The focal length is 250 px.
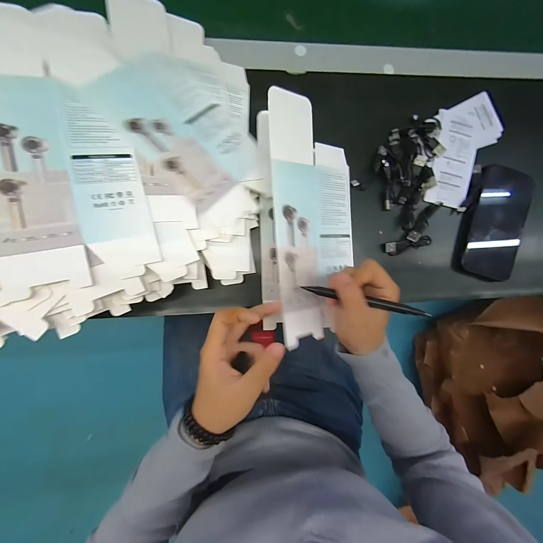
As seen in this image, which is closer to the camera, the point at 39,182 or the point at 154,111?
the point at 39,182

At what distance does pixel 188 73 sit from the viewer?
0.289 meters

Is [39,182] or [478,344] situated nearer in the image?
[39,182]

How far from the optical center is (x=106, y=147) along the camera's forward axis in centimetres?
24.0

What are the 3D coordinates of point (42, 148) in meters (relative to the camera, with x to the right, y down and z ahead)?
(-0.201, -0.108, 0.220)

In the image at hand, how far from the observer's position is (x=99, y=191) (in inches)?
9.09

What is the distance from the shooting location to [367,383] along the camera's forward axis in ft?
0.996

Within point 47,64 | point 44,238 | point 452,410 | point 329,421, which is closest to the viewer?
point 44,238

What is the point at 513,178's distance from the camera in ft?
1.099

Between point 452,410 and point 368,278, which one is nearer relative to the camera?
point 368,278

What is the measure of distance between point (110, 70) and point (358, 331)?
36.0cm

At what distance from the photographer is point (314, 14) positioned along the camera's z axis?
98.2cm

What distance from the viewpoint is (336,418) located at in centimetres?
43.3

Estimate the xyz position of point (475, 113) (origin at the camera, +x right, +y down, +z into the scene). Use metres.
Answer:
(0.280, -0.218, 0.345)

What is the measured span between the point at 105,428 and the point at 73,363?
48.4 centimetres

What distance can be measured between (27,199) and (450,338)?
1208 millimetres

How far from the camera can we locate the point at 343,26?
3.301ft

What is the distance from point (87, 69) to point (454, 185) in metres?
0.447

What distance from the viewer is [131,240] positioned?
23.4 centimetres

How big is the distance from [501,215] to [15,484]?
7.589 ft

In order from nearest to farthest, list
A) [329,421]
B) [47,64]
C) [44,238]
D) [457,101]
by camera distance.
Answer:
[44,238] < [47,64] < [457,101] < [329,421]

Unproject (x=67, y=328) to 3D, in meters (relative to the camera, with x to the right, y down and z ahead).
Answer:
(-0.179, 0.050, 0.219)

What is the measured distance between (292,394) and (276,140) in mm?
395
